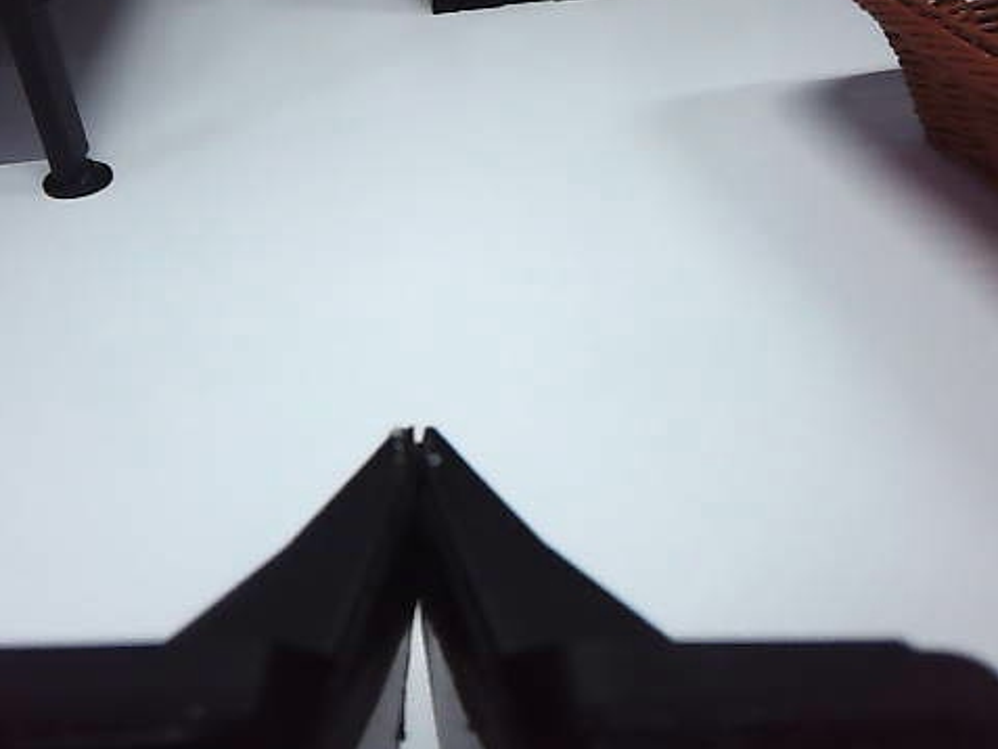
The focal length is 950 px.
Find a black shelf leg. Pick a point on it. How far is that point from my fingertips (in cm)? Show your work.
Where the fingertips would meet: pixel (414, 460), depth ≈ 13.3 cm
Black shelf leg: pixel (76, 174), depth ≈ 39.3 cm
Ahead = object depth - fingertip depth = 39.3 - 13.3 = 26.0 cm
Right of the fingertips ≈ -14.0 cm
Down from the fingertips ≈ -6.6 cm
Total distance = sqrt(ahead^2 + right^2 + down^2) = sqrt(26.0^2 + (-14.0)^2 + (-6.6)^2) = 30.3 cm
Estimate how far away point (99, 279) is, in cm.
34.5
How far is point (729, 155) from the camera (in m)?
0.392
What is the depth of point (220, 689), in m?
0.054
